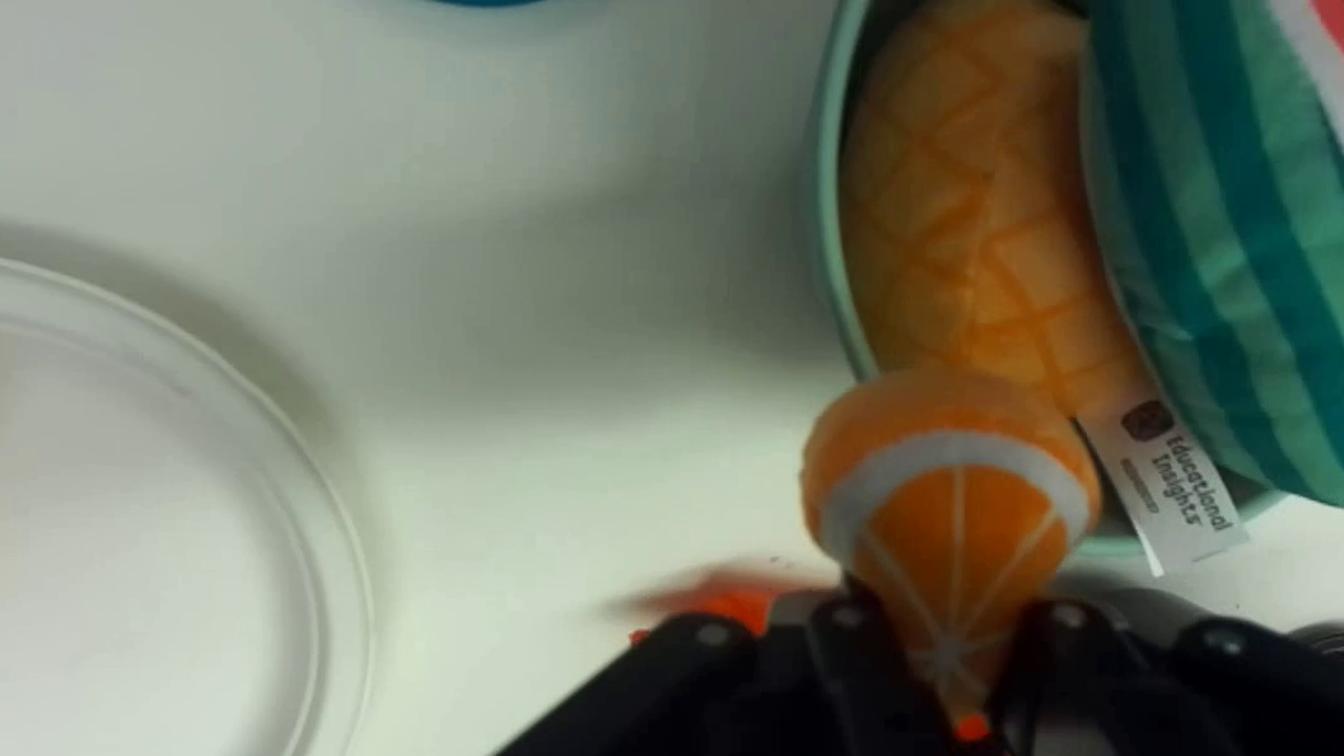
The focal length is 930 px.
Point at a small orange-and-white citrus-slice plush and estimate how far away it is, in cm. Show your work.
Pixel: (952, 498)
Endpoints: (868, 588), (1074, 431)
Apparent span = sqrt((1074 - 868)**2 + (588 - 431)**2) = 259 px
True span ~ 4.0 cm
Depth = focal length * true span / apparent span = 930 * 4.0 / 259 = 14.4 cm
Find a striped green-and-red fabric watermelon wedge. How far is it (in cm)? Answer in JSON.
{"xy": [1277, 267], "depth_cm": 16.3}
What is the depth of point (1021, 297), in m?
0.189
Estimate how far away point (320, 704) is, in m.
0.243
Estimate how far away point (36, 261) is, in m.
0.206
